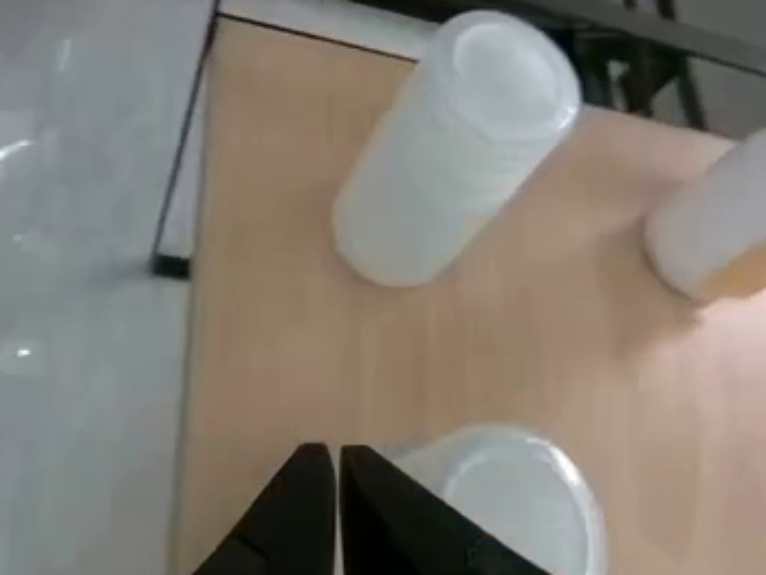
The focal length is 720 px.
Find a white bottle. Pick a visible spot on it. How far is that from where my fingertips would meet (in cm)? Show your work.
Where the fingertips would meet: pixel (351, 483), depth: about 10.9 cm
White bottle: pixel (485, 113), depth: about 13.7 cm
Forward = object depth - fingertip depth = 13.7 - 10.9 = 2.8 cm
Right of the fingertips: about 2.8 cm
Down from the fingertips: about -6.6 cm
Total distance = sqrt(forward^2 + right^2 + down^2) = sqrt(2.8^2 + 2.8^2 + (-6.6)^2) = 7.7 cm
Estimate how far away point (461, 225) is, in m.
0.16
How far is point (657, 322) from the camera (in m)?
0.20
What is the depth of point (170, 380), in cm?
31.4
